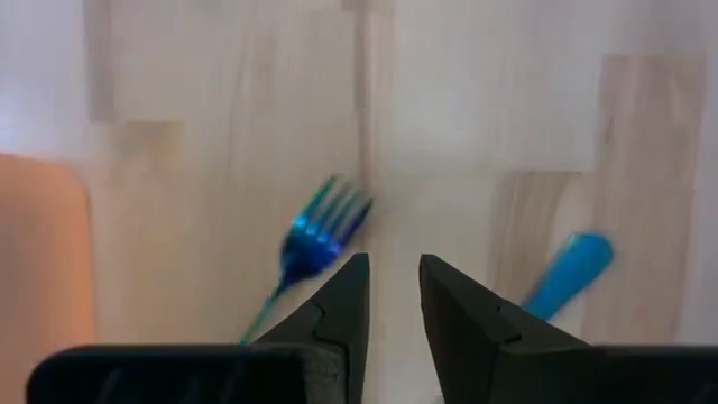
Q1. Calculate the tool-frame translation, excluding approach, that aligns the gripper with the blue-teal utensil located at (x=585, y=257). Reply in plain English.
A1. To line the gripper up with the blue-teal utensil located at (x=585, y=257) in its own frame, it should move 3.5 in to the right and 0.8 in down.

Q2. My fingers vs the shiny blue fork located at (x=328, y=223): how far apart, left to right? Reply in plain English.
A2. The left/right gap between the gripper fingers and the shiny blue fork located at (x=328, y=223) measures 1.0 in to the left.

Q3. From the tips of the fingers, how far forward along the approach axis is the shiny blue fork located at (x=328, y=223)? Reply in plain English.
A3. The axial distance from the jaws to the shiny blue fork located at (x=328, y=223) is 2.0 in.

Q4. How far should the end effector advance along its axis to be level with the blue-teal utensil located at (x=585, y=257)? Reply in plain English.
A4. The approach-axis offset between the TCP and the blue-teal utensil located at (x=585, y=257) is 1.8 in.

